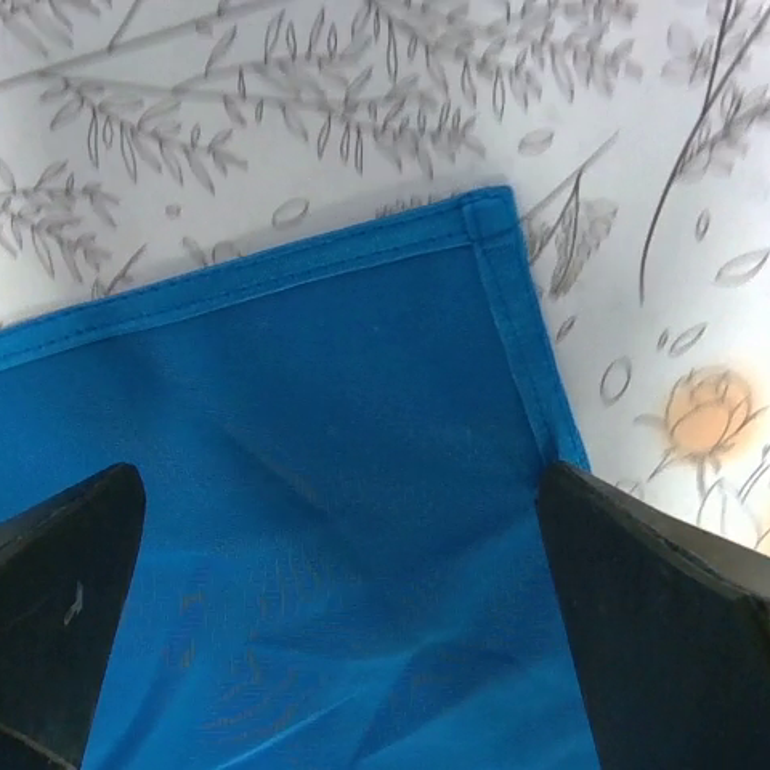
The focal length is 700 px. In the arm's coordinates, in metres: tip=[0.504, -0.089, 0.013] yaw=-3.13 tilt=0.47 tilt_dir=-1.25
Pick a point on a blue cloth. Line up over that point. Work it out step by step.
Blue cloth: at (315, 384)
Where the gripper would land: (344, 462)
Gap right in the image ≈ -0.007 m
Gap up in the image ≈ 0.018 m
Image right, in the arm's axes = (cos(yaw), sin(yaw)) = (cos(-3.13), sin(-3.13)) = (-1.000, -0.012)
Image up, in the arm's axes = (-sin(yaw), cos(yaw)) = (0.012, -1.000)
Move = gap right × image right + gap up × image up = -0.007 × (-1.000, -0.012) + 0.018 × (0.012, -1.000) = (0.007, -0.018) m
Goal = tip + move = (0.504, -0.089) + (0.007, -0.018) = (0.511, -0.107) m
Distance to move = √(0.007² + (-0.018)²) = 0.019 m
Lined up before the move (within 0.02 m)? 0.019 < 0.02, so yes
